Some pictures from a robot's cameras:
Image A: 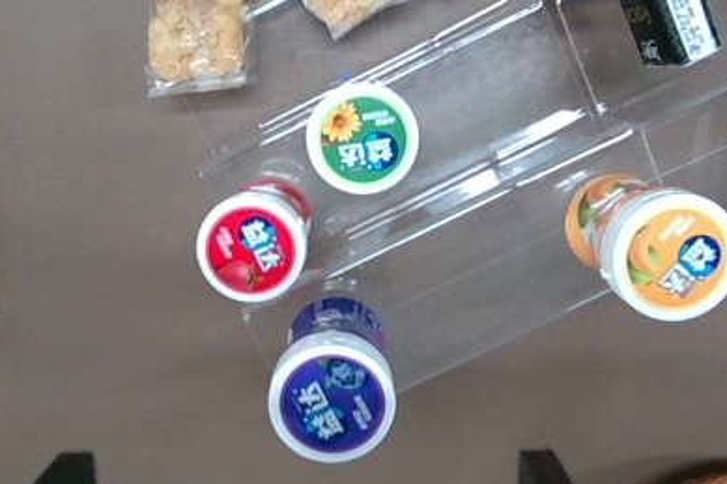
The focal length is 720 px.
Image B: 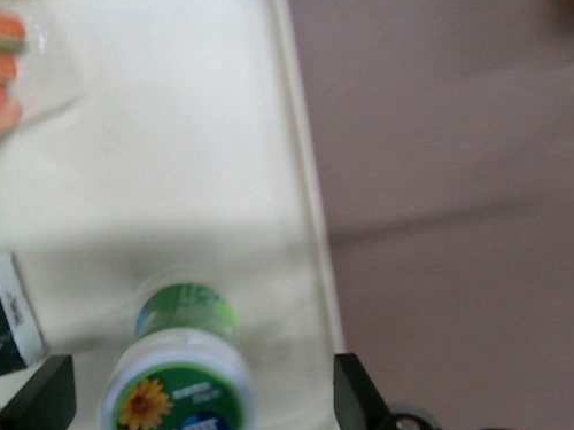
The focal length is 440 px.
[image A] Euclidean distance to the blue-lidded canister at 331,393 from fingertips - 156 mm
